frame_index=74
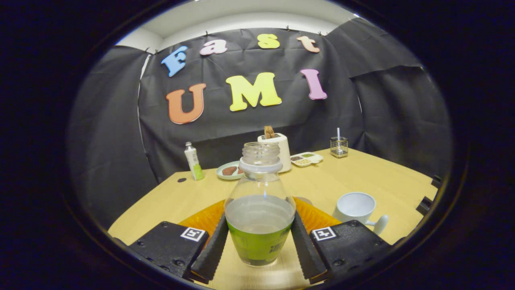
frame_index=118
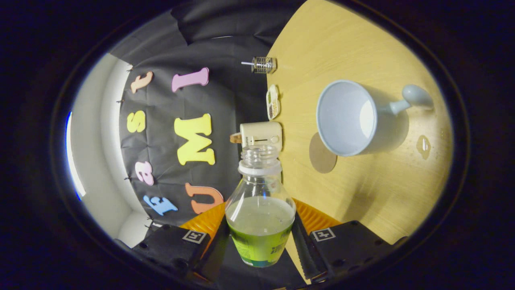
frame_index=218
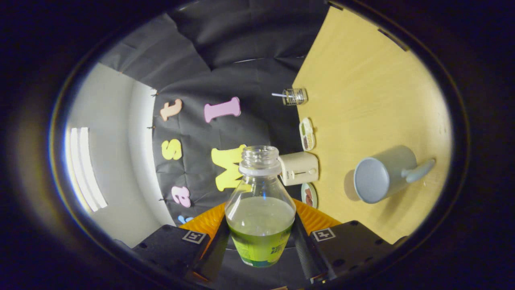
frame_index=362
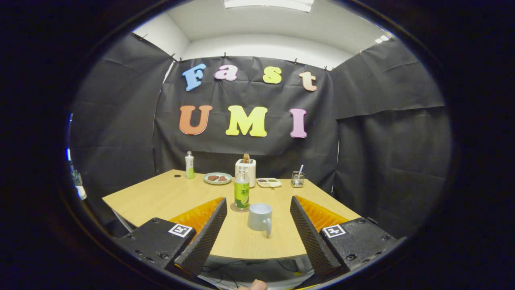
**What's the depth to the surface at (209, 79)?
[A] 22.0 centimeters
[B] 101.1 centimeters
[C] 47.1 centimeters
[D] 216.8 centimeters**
B

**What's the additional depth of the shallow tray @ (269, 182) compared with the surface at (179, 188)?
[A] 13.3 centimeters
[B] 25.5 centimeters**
B

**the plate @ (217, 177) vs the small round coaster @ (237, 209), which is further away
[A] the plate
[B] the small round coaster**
A

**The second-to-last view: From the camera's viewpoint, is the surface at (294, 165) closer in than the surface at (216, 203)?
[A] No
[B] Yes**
B

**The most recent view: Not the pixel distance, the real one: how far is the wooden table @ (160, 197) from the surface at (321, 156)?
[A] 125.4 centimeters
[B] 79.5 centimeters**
A

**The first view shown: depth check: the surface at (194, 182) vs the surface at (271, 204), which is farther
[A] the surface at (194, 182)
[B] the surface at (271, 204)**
A

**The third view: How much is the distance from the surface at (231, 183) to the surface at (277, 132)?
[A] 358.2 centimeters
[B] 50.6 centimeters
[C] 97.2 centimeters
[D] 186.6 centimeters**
B

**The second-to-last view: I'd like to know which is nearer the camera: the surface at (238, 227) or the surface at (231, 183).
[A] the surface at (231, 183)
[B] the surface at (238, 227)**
B

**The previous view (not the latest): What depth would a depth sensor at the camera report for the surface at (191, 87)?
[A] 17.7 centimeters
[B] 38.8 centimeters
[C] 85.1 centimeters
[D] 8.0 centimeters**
C

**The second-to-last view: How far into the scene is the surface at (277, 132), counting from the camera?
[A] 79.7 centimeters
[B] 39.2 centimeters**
A

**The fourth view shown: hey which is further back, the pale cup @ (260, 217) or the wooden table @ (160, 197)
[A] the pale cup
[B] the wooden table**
B

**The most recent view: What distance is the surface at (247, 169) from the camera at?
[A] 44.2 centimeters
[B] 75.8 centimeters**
B

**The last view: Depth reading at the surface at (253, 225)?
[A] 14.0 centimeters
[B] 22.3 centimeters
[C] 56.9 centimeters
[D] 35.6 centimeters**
D

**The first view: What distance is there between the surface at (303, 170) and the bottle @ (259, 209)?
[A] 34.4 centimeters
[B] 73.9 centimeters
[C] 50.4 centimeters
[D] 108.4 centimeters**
C

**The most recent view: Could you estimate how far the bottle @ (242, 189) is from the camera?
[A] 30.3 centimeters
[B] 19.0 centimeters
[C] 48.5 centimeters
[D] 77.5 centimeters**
C

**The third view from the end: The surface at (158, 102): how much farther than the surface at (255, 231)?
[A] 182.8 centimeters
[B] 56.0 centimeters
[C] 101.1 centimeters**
B

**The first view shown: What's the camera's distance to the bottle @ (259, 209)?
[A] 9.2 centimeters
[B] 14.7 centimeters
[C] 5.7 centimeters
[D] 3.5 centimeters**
A

